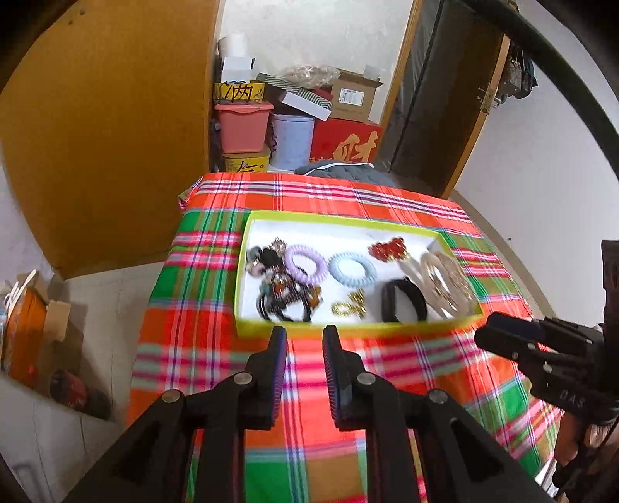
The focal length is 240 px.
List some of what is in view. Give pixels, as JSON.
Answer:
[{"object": "blue coil tie", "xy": [352, 269]}, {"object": "purple coil tie", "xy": [306, 264]}, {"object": "black band", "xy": [404, 302]}, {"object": "gold chain", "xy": [348, 306]}]

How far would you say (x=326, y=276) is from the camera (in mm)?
266

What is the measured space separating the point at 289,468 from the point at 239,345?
0.379 ft

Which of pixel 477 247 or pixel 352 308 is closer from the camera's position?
pixel 352 308

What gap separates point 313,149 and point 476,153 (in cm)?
148.3

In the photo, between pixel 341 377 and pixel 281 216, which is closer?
pixel 341 377

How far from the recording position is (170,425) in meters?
0.052

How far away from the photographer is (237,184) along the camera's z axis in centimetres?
37.1

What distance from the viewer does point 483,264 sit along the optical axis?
350 millimetres

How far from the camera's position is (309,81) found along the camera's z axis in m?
0.727

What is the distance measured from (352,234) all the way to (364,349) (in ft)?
0.518

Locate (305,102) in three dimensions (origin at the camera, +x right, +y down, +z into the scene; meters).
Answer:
(-0.007, -0.672, 0.780)

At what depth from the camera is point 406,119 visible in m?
1.445

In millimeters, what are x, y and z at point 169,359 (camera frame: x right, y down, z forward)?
(-121, 78, 173)

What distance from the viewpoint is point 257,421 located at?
0.065m

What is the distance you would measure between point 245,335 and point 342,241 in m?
0.178

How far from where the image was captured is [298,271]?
0.244 m

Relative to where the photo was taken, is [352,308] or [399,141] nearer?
[352,308]
